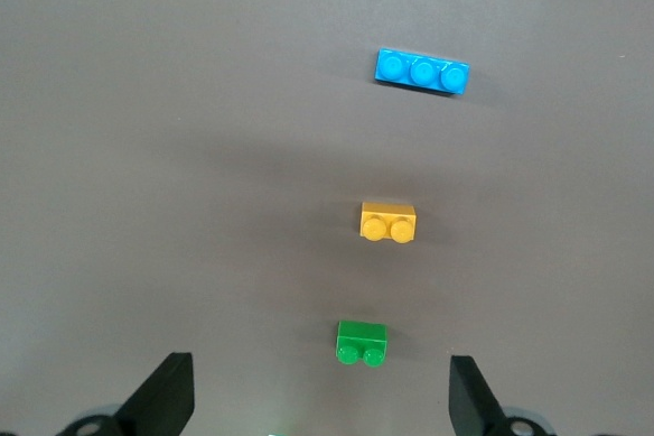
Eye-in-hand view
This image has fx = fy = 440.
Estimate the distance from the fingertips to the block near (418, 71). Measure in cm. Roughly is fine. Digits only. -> 34
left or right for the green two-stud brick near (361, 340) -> right
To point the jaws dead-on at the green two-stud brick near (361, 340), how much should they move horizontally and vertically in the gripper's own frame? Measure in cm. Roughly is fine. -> 2 to the right; 15 down
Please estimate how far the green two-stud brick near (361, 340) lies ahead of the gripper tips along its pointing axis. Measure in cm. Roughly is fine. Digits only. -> 37
